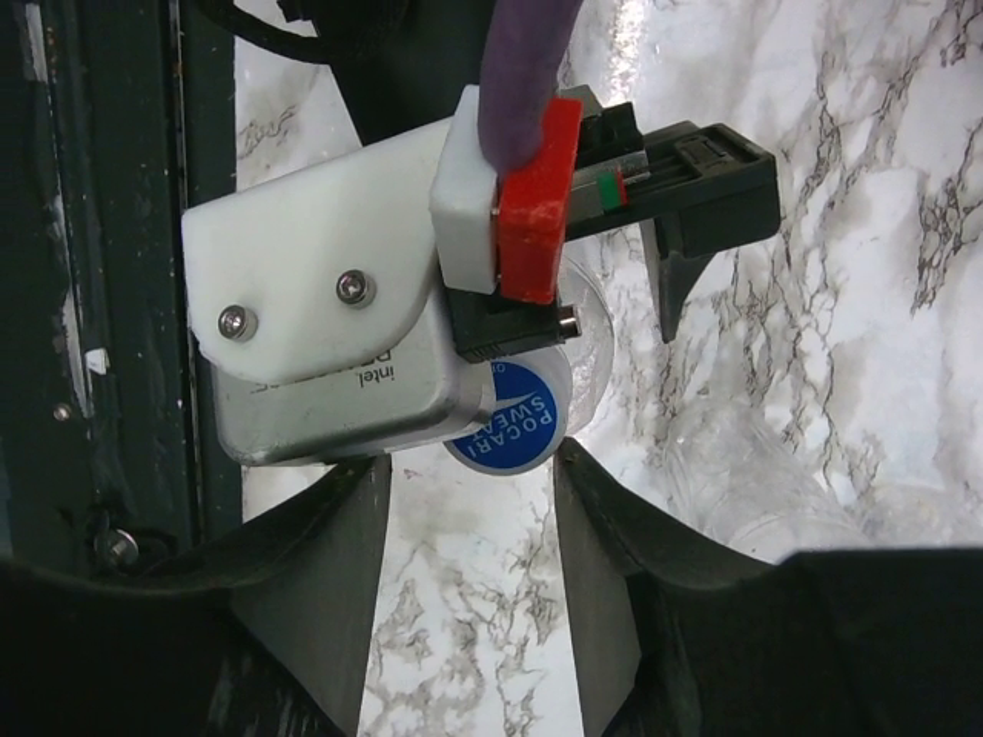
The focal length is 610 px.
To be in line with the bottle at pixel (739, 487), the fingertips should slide 16 centimeters right.
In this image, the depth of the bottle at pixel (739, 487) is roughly 37 centimeters.
